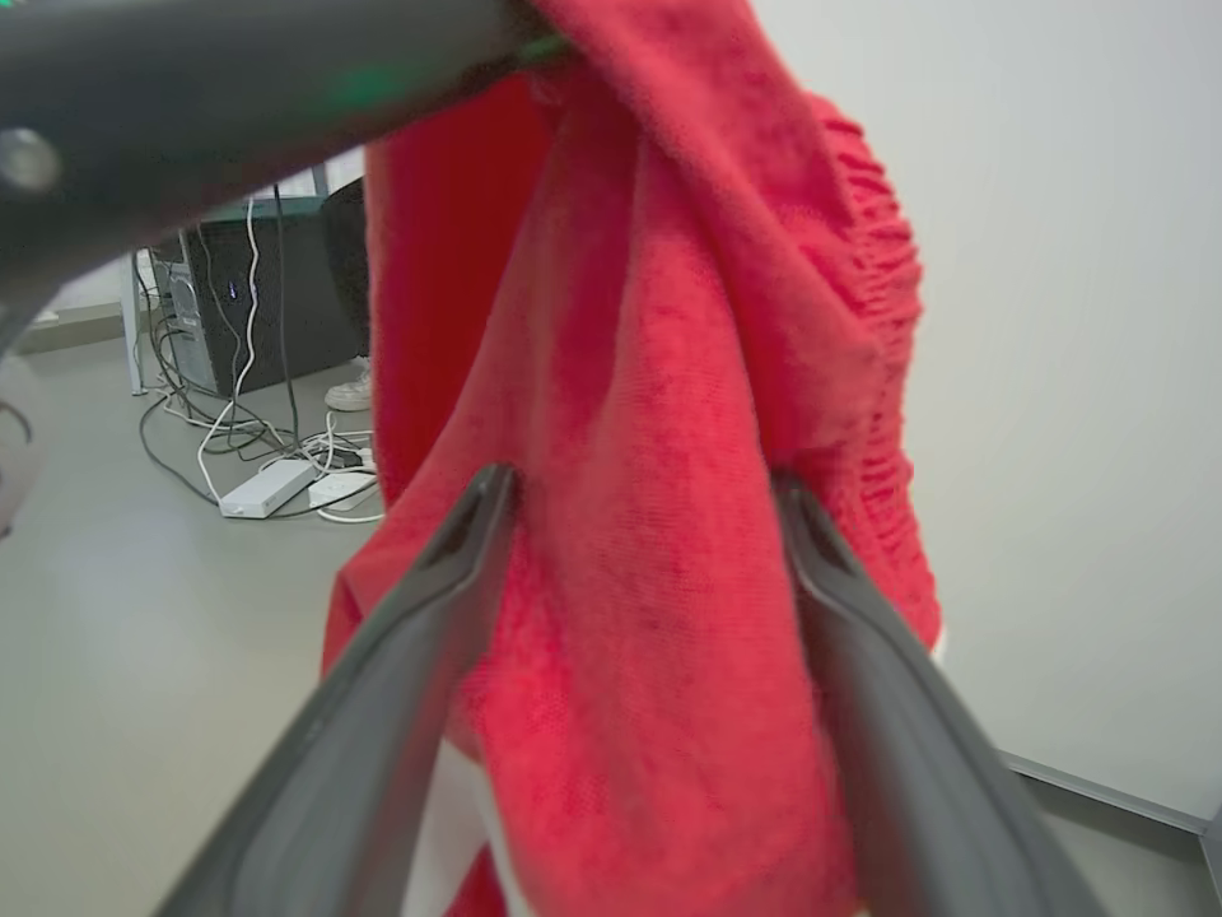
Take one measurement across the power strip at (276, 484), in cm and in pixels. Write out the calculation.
True size: about 18.4 cm
Edge pixels: (230, 516), (311, 462)
Apparent size = sqrt((311 - 230)^2 + (516 - 462)^2) = 97 px
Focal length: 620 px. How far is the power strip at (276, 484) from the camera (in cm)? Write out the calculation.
Depth = focal length * true size / apparent size = 620 * 18.4 / 97 = 117.6 cm
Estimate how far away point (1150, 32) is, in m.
0.395
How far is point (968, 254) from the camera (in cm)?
49.3
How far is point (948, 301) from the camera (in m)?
0.511
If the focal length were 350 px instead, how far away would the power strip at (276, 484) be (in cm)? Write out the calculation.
Depth = focal length * true size / apparent size = 350 * 18.4 / 97 = 66.4 cm
